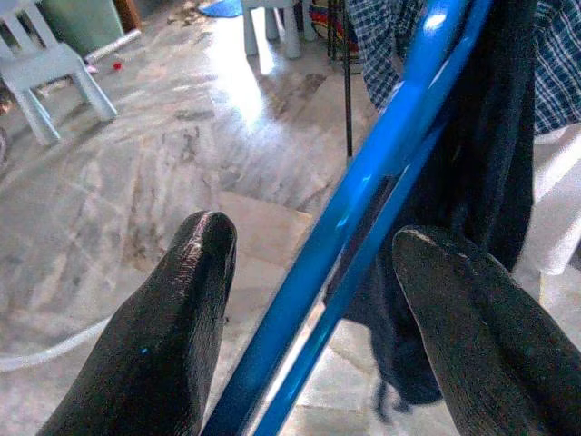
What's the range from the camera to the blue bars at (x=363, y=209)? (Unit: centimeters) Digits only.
9.6
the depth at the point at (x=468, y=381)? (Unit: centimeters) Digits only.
6.7
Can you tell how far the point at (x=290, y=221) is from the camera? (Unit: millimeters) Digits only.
1108
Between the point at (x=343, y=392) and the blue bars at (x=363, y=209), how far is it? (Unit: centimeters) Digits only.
77.6
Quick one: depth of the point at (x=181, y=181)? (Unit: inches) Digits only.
50.5
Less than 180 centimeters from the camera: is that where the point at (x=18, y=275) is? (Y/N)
Y.
